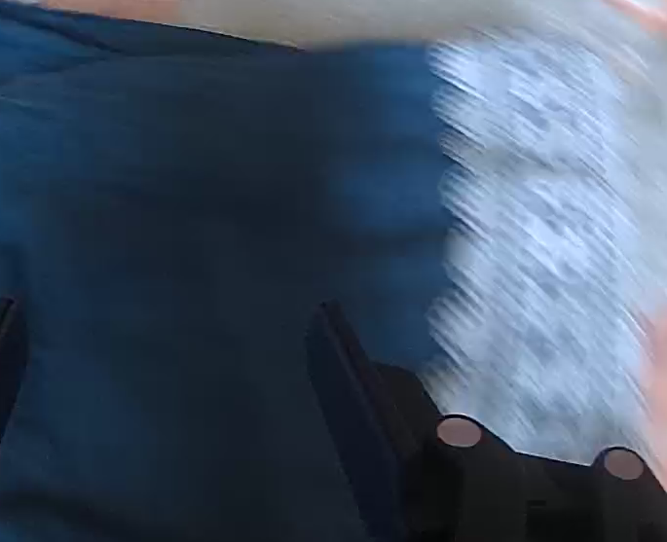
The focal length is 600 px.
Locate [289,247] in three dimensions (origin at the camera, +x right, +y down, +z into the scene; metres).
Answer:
(-0.014, -0.007, 0.185)

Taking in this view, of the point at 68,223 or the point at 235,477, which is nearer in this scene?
the point at 235,477

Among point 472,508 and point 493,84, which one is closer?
point 472,508

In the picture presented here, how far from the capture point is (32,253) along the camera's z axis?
177 mm

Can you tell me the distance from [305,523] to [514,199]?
0.117 m

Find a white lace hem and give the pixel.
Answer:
[522, 159]

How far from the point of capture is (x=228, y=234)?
186mm

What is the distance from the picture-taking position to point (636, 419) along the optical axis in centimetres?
16.3

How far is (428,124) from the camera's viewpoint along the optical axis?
205 mm

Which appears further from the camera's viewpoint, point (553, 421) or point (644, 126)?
point (644, 126)

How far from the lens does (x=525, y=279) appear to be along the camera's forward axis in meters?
0.180

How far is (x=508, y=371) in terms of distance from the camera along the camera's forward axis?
0.167 meters

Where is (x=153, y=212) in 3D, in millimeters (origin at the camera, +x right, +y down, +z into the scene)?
(-58, -19, 187)

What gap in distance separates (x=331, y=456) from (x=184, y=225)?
0.086 m

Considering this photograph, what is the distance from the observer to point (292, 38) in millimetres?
244

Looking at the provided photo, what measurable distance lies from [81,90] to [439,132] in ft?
0.441

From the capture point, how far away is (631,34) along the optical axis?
0.860 feet

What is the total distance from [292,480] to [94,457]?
2.17 inches
